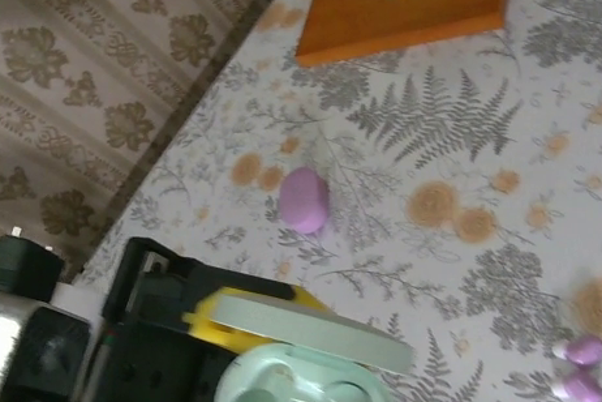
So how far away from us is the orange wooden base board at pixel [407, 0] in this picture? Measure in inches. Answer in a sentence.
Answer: From the viewpoint of this photo, the orange wooden base board at pixel [407, 0] is 19.0in away.
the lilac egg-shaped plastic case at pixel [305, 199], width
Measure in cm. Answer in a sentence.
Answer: A grasp on the lilac egg-shaped plastic case at pixel [305, 199] requires a jaw opening of about 4.5cm.
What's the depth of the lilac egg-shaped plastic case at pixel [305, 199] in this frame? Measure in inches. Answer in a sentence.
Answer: The camera is separated from the lilac egg-shaped plastic case at pixel [305, 199] by 17.4in.
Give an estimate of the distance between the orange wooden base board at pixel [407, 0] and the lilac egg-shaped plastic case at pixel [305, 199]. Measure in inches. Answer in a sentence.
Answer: Going straight from the orange wooden base board at pixel [407, 0] to the lilac egg-shaped plastic case at pixel [305, 199] covers 8.7in.
